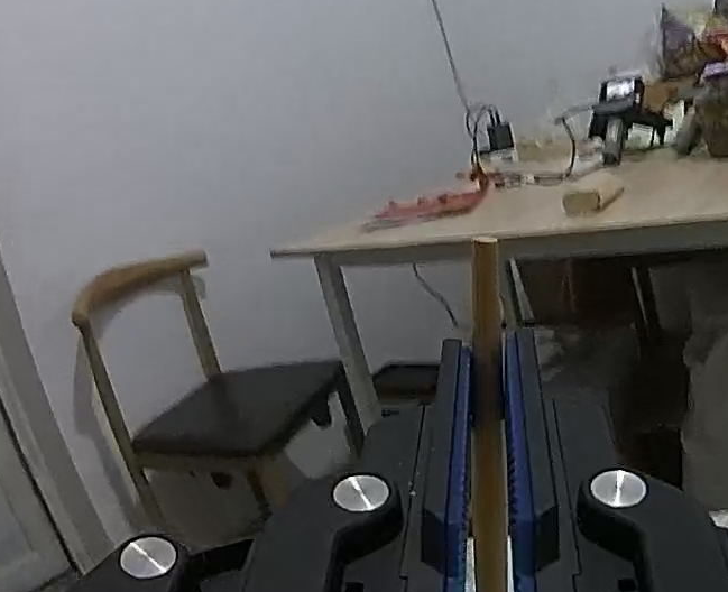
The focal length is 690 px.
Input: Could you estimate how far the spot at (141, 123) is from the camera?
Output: 147.8 cm
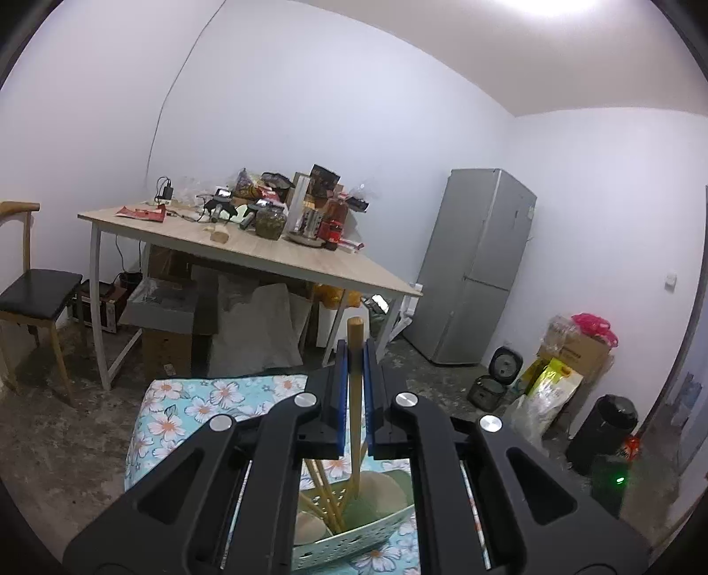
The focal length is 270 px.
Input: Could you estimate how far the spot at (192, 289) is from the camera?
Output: 109.2 cm
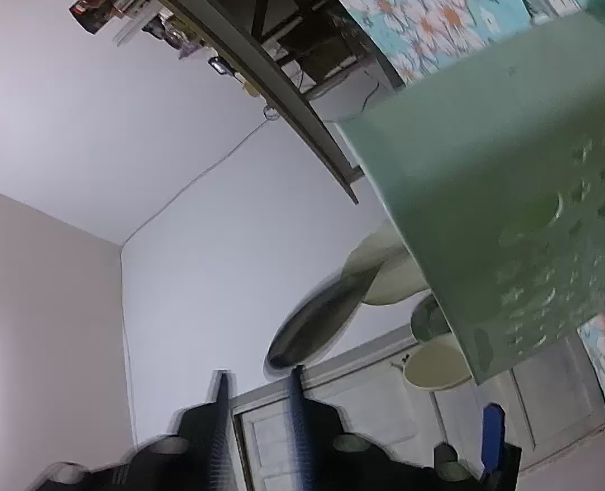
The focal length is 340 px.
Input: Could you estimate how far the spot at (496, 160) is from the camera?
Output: 7.5 cm
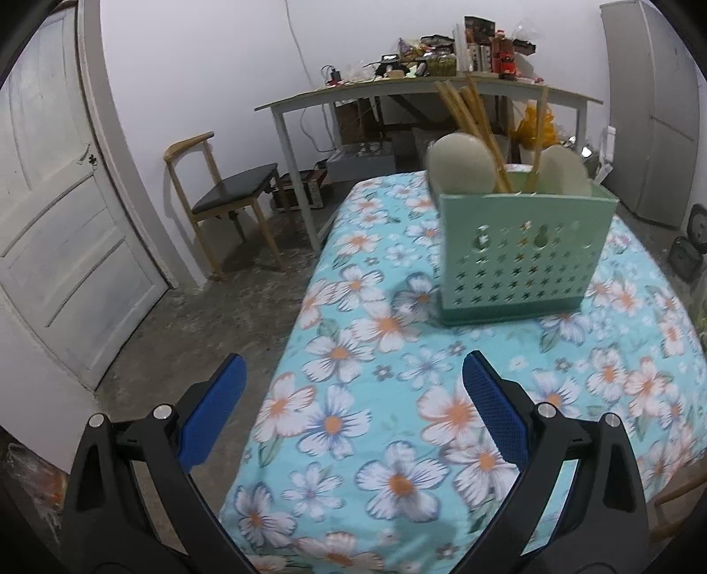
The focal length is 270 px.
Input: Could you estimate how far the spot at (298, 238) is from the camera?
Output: 143.3 cm
